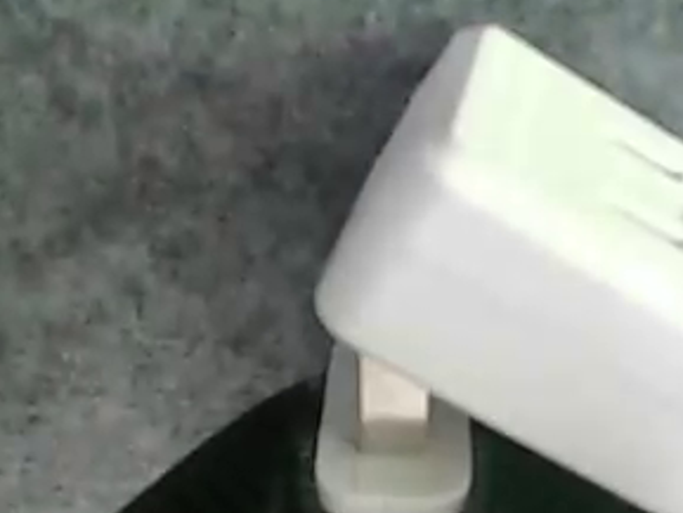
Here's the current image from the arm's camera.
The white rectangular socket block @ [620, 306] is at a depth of 0.078 m.
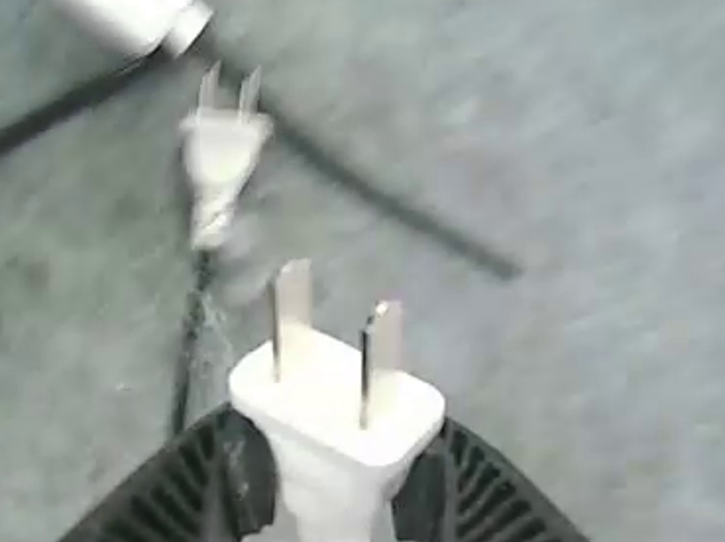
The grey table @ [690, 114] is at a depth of 0.356 m.
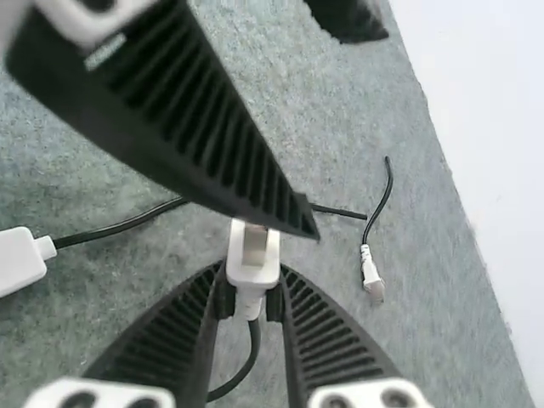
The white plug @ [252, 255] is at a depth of 0.116 m.
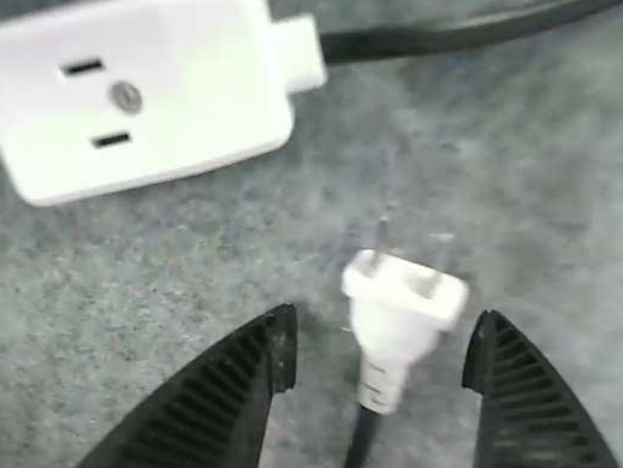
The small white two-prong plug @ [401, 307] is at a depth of 0.113 m.
